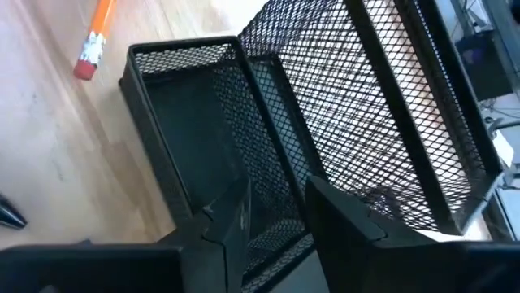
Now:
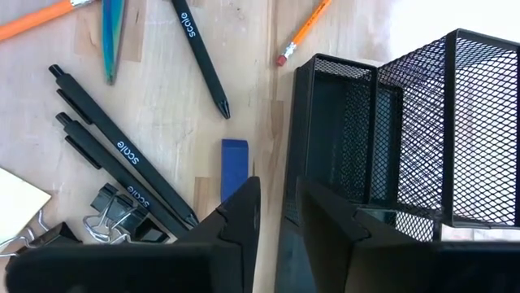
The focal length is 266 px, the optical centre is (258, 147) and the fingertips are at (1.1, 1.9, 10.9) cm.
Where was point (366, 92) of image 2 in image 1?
[238, 76]
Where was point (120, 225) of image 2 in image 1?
out of view
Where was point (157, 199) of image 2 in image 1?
out of view
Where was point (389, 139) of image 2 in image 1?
[291, 122]
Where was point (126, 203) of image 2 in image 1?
out of view
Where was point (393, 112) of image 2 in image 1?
[280, 89]
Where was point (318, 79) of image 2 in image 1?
[167, 83]
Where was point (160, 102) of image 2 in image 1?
out of view
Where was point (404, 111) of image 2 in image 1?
[292, 82]
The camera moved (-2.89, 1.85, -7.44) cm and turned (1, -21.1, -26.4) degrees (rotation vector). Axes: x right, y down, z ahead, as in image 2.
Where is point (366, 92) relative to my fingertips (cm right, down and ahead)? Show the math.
Same point in image 1: (238, 76)
Lens distortion: small
With the camera's turn undone = (238, 76) rotated by (-1, 21.1, 26.4) degrees = (370, 98)
Parallax in y = 98 - 92 = 6 px, too small to triangulate
Depth by eye ≈ 20.6 cm
Right of the camera = (x - centre x) * depth / focal length = (366 - 258) * 20.6 / 266 = 8.4 cm
Down from the camera = (y - centre y) * depth / focal length = (92 - 147) * 20.6 / 266 = -4.3 cm
From the fingertips = (right, down, depth) - fingertips = (8.4, -4.3, 20.6) - (1.1, 1.9, 10.9) = (7.3, -6.2, 9.7) cm
Between the fingers? no
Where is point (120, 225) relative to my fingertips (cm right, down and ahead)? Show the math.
Same point in image 1: out of view, so can't triangulate
Depth by eye ≈ 17.0 cm
Right of the camera = (x - centre x) * depth / focal length = (120 - 258) * 17.0 / 266 = -8.8 cm
Down from the camera = (y - centre y) * depth / focal length = (225 - 147) * 17.0 / 266 = 5.0 cm
From the fingertips = (right, down, depth) - fingertips = (-8.8, 5.0, 17.0) - (1.1, 1.9, 10.9) = (-9.9, 3.1, 6.1) cm
Between the fingers? no
